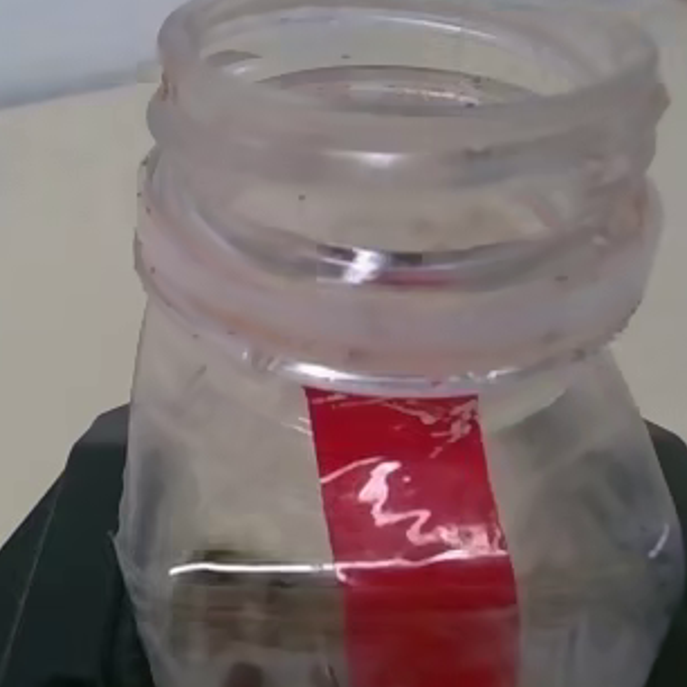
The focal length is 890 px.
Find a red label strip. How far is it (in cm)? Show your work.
Position in the image: (411, 519)
Endpoints: (346, 634), (516, 616)
Span in pixels = sqrt((516 - 346)**2 + (634 - 616)**2) = 171 px
Real span ~ 1.1 cm
Distance from the camera = focal length * real span / span in pixels = 890 * 1.1 / 171 = 5.7 cm
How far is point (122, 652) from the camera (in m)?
0.061
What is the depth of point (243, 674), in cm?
6.1
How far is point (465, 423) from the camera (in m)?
0.063
